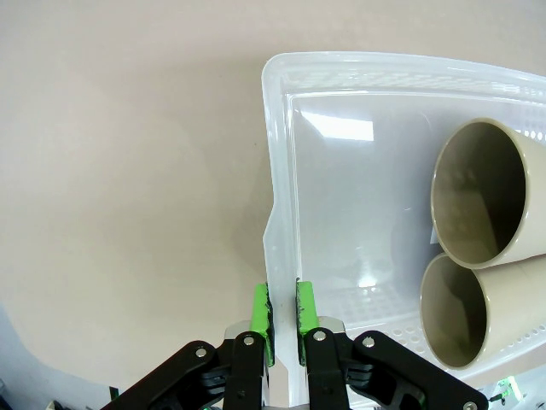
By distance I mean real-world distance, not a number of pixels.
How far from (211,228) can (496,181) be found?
214 mm

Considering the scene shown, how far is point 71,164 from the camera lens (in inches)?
8.99

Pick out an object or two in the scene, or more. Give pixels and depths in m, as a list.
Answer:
- basket (278, 171): 0.125 m

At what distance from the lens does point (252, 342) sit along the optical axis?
0.333 feet

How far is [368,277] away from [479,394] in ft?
0.56

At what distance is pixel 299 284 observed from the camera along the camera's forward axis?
141 millimetres

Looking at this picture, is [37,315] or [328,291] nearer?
[328,291]

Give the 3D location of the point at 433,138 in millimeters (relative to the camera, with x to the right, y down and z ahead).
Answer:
(112, -49, 190)

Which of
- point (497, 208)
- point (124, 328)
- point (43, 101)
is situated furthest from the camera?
point (124, 328)

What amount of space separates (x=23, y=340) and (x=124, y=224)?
0.35 m

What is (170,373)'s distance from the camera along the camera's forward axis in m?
0.08

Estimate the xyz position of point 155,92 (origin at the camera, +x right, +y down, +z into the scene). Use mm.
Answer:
(-85, -85, 204)

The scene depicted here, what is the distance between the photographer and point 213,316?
27.3 cm

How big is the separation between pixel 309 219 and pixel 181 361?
15.0 cm

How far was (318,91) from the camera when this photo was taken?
18.1cm

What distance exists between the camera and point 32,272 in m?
0.28

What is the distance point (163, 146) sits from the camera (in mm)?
218
